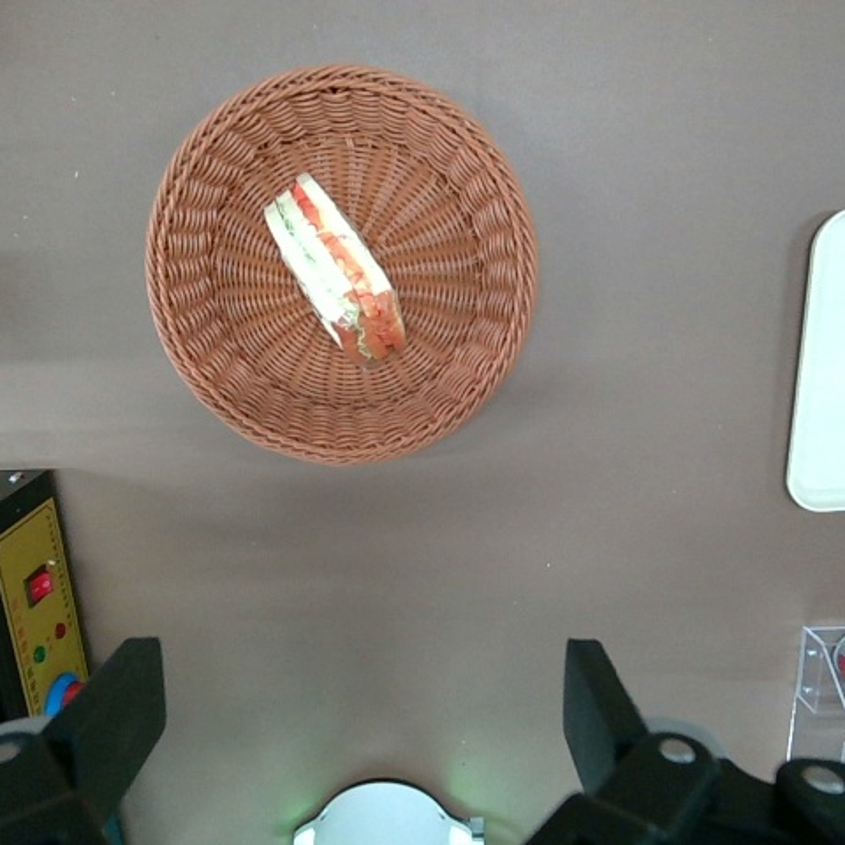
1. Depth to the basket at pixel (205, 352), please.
54.2 centimeters.
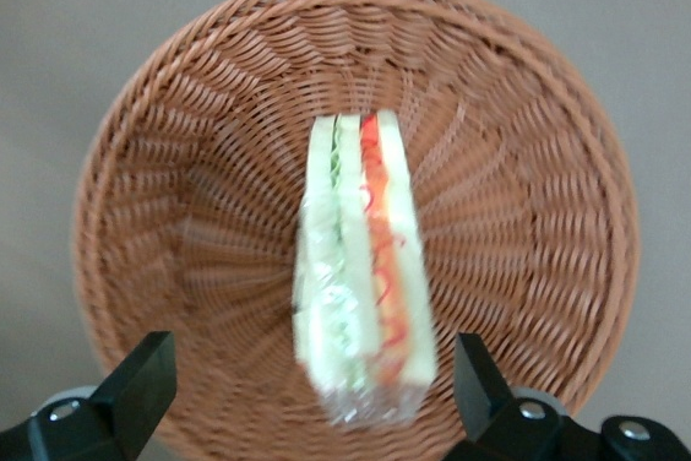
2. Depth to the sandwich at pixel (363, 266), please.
19.6 centimeters.
